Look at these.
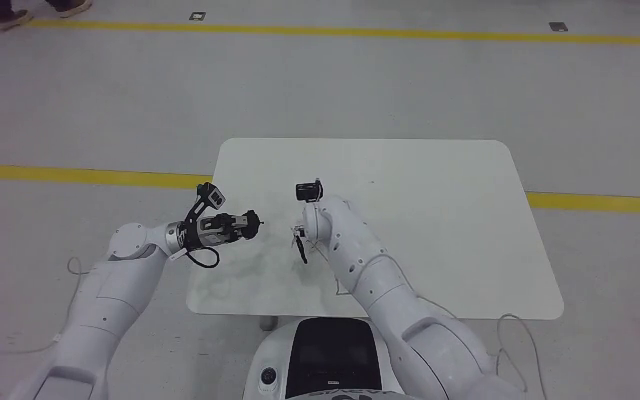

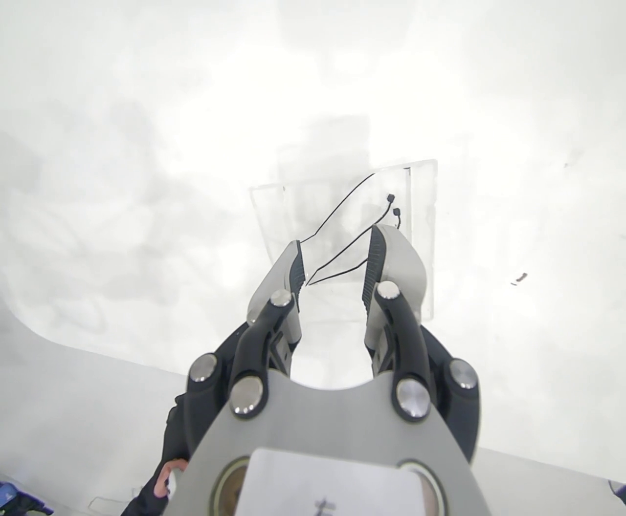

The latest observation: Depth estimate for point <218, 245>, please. Around 17.7 cm.
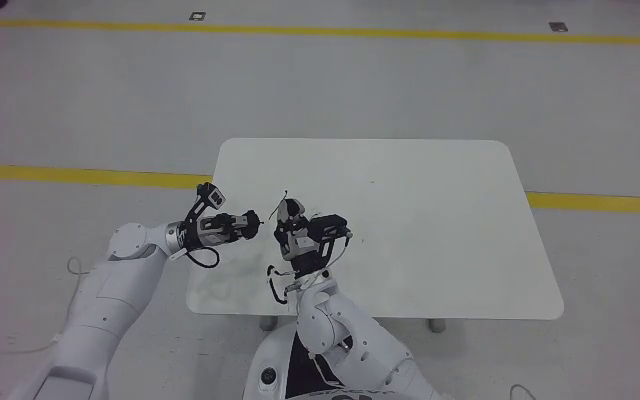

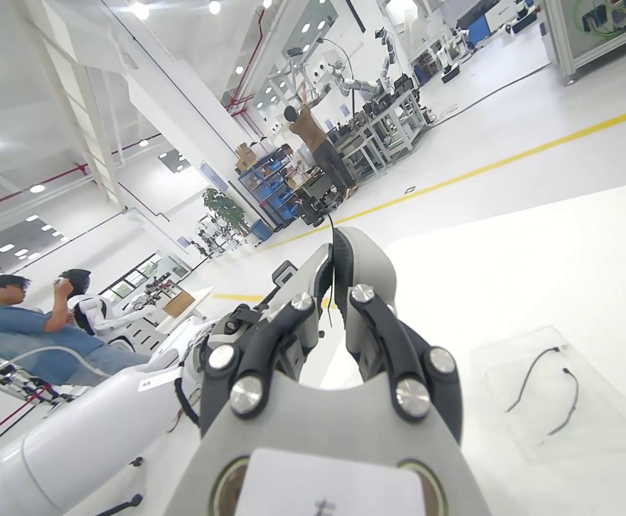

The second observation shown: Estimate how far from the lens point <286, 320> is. 7.9 cm.
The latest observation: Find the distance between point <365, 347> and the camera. I'd estimate 8.1 cm.
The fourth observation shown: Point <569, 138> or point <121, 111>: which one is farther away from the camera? Point <121, 111> is further away.
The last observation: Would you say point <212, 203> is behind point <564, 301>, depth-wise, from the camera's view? Yes.
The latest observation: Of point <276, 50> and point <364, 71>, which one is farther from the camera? Looks like point <276, 50>.
